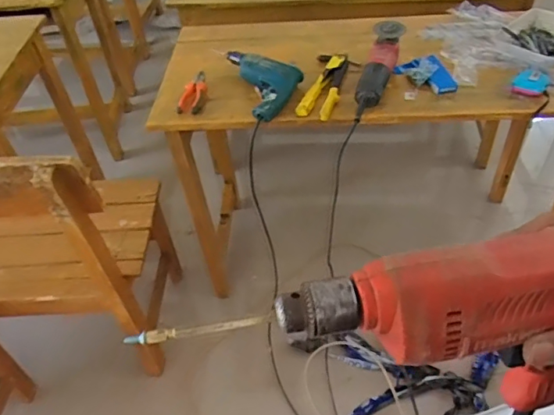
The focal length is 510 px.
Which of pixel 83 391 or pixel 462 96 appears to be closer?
pixel 462 96

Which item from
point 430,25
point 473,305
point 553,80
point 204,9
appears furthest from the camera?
point 204,9

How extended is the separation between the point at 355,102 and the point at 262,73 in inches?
9.09

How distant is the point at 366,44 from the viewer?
1.315 metres

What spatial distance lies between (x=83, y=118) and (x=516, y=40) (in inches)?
61.98

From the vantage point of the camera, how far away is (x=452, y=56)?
4.144 ft

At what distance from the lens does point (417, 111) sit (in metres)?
1.120

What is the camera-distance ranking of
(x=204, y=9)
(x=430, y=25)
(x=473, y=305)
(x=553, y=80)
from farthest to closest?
1. (x=204, y=9)
2. (x=430, y=25)
3. (x=553, y=80)
4. (x=473, y=305)

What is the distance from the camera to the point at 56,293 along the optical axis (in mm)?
1225

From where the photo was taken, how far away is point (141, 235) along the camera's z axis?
1313 mm

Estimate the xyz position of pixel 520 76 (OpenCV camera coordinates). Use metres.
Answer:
(0.575, -0.311, 1.181)

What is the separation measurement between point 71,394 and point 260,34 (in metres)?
1.149

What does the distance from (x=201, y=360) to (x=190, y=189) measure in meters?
0.550

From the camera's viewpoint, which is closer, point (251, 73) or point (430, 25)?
point (251, 73)

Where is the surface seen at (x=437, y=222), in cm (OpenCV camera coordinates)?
(60.1, 5.7, 188.7)

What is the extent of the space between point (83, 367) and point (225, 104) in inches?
34.61

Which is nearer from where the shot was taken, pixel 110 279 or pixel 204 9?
pixel 110 279

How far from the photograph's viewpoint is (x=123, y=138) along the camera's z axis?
219.9cm

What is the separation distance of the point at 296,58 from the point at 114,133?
3.430 feet

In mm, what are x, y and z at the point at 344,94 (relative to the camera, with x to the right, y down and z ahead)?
(159, -266, 1196)

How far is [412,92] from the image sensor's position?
1154 mm

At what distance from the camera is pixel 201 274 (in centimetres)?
176.9

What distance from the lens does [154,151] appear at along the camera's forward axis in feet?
7.421
